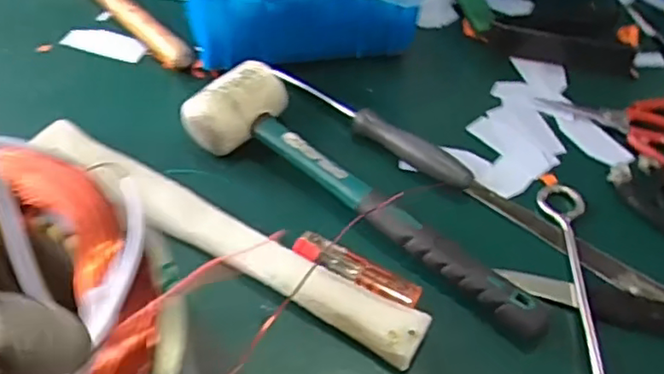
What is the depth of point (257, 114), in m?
0.406
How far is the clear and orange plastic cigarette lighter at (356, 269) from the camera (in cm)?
41.3
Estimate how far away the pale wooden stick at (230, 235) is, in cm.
41.4
